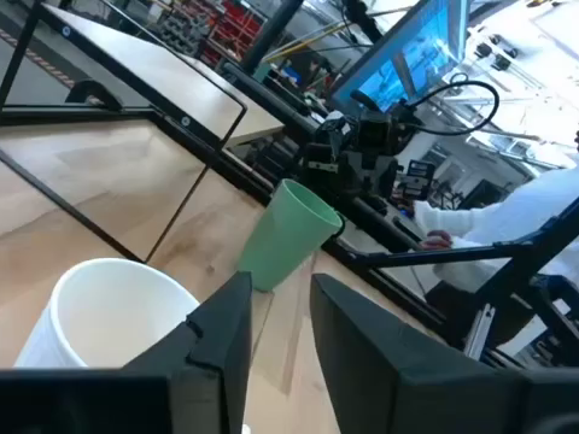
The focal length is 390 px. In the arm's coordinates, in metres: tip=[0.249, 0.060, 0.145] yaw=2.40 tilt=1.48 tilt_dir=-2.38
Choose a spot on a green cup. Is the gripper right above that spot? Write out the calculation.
Green cup: pixel (298, 222)
Where the gripper would land: below the picture
Offset right in the picture ≈ 0.141 m
Offset up in the picture ≈ 0.376 m
Picture right, in the arm's axes = (cos(yaw), sin(yaw)) = (cos(2.40), sin(2.40)) = (-0.737, 0.675)
Picture up, in the arm's axes = (-sin(yaw), cos(yaw)) = (-0.675, -0.737)
Move = offset right × picture right + offset up × picture up = 0.141 × (-0.737, 0.675) + 0.376 × (-0.675, -0.737) = (-0.358, -0.182) m
New position = tip + move = (0.249, 0.060) + (-0.358, -0.182) = (-0.109, -0.122) m
Length of the move = √((-0.358)² + (-0.182)²) = 0.402 m
Lined up (within 0.02 m)? 0.402 ≥ 0.02, so no
